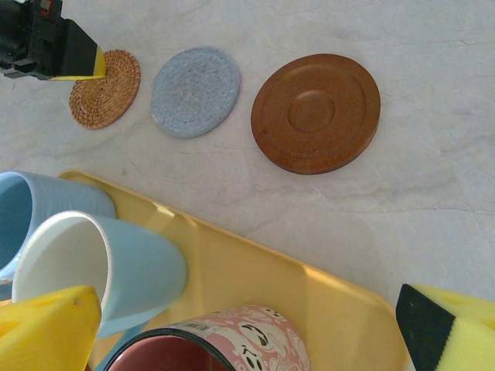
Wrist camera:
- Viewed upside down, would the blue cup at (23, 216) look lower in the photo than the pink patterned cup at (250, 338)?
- yes
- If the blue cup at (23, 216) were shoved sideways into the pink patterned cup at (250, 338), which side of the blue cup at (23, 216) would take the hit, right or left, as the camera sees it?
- right
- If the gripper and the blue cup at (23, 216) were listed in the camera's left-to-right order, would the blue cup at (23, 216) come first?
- yes
